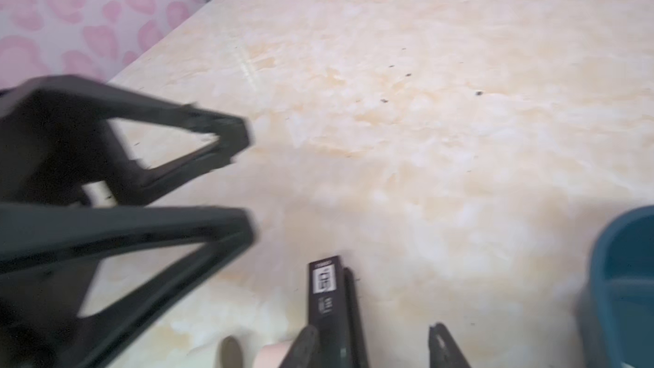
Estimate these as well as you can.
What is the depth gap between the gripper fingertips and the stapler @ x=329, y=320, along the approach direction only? Around 2.5 in to go.
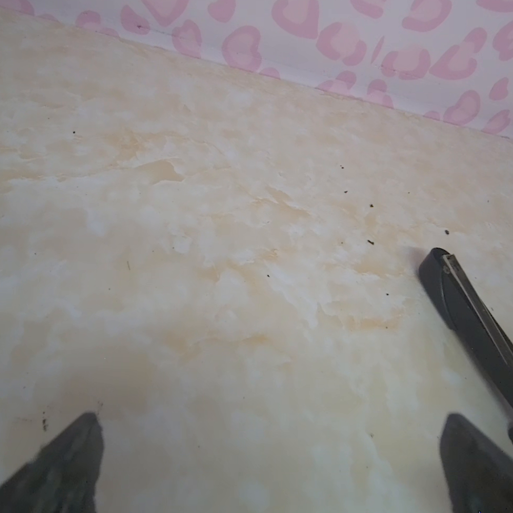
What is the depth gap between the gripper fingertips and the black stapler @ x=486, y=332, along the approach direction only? Around 5.9 in to go.
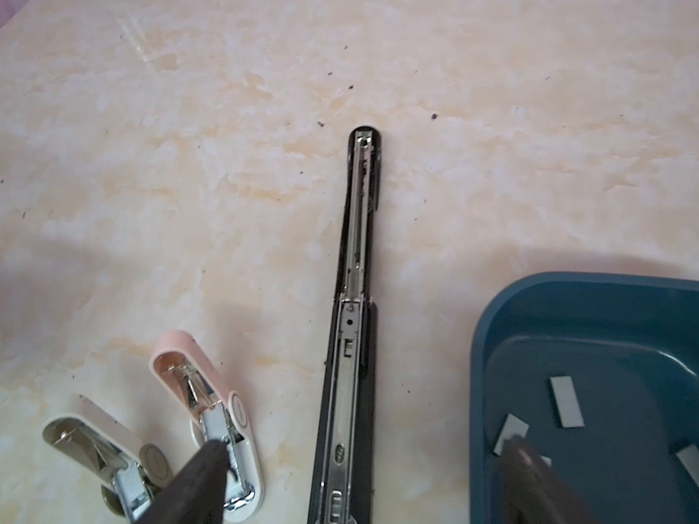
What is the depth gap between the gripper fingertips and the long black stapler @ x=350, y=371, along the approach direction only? Around 4.5 in to go.
